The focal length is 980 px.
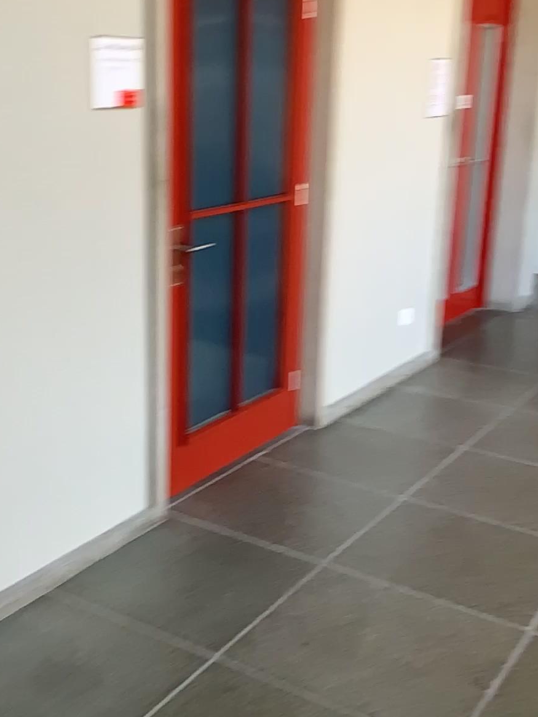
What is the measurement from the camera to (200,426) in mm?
3951

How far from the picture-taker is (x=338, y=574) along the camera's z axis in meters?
3.31

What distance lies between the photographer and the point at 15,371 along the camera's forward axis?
2.86 metres

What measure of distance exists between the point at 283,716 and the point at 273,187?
2475 mm

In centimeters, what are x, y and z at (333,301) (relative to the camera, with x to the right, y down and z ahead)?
(30, -27, 461)

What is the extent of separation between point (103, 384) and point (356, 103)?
1.94 meters

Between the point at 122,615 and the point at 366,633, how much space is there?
736 millimetres

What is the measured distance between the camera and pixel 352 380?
488 centimetres

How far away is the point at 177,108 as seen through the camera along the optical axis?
335 cm

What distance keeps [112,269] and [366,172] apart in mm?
1794

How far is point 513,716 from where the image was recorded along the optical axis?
2.61m

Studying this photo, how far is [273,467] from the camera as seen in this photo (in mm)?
4139

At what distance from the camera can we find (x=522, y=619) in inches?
121

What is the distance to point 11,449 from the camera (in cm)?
289

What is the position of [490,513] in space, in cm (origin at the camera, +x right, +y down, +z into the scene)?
(84, 59, 381)

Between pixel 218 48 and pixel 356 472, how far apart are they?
71.2 inches

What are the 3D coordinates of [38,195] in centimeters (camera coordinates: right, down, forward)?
(-67, -48, 281)
